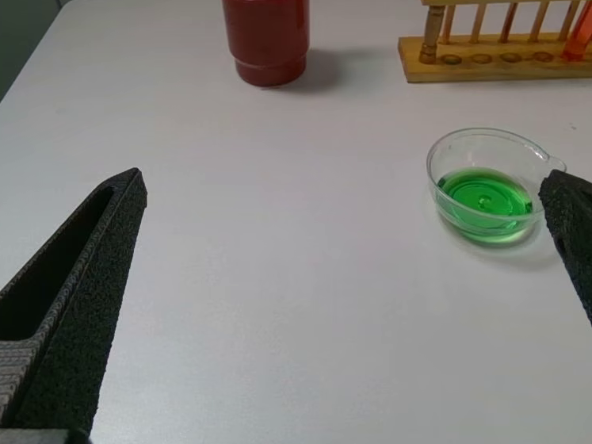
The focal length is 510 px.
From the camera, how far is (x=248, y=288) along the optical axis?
0.340 metres

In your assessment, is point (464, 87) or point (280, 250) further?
point (464, 87)

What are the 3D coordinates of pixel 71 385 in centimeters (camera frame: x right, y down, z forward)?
(-3.7, 2.7, 8.5)

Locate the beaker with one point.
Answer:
[487,186]

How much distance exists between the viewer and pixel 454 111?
0.450 m

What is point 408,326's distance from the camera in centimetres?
31.6

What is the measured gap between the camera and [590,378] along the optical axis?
0.288m

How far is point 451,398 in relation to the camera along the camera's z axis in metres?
0.285

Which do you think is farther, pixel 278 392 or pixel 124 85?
pixel 124 85

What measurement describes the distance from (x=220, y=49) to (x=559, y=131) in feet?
1.109

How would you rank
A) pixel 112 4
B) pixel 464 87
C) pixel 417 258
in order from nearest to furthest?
pixel 417 258 < pixel 464 87 < pixel 112 4

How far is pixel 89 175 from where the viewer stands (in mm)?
417

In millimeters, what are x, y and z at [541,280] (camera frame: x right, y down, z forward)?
(160, 38, 332)

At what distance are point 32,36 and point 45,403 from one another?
2.482 feet

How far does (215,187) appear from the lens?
0.401 meters

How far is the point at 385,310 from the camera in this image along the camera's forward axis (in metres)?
0.324

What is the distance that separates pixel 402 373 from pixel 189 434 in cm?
12.3

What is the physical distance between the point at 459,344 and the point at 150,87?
363 millimetres
